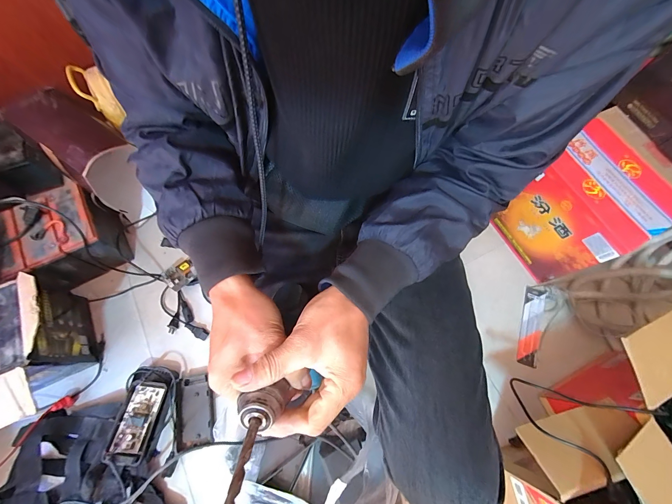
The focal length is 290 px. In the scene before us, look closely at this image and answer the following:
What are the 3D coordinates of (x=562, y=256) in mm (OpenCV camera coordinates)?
(622, 11, 796)

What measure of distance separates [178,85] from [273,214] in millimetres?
204

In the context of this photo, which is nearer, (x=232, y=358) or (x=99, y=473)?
(x=232, y=358)

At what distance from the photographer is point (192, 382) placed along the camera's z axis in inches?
29.30

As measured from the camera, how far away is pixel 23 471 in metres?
0.620

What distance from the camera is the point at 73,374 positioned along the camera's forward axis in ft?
2.407

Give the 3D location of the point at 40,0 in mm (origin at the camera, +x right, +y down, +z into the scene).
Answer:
(-752, -642, 738)

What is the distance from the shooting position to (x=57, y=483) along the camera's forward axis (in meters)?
0.663

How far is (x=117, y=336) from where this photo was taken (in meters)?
0.781

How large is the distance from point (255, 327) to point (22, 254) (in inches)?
30.64

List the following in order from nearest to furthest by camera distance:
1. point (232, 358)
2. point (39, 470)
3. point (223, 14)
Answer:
1. point (223, 14)
2. point (232, 358)
3. point (39, 470)

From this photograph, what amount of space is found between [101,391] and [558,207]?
126.0 cm

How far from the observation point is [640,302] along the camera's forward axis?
887mm

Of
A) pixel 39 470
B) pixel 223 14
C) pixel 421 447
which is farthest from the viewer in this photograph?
pixel 39 470

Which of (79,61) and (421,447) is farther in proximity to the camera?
(79,61)

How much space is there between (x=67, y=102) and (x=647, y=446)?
1427mm

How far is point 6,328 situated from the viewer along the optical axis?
59.2 cm

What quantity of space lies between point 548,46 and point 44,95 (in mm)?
1042

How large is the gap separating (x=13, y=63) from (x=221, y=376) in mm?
1067

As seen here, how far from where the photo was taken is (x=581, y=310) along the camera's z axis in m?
0.889

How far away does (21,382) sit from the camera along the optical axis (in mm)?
556

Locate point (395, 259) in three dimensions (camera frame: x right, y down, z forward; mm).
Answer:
(58, 8, 283)
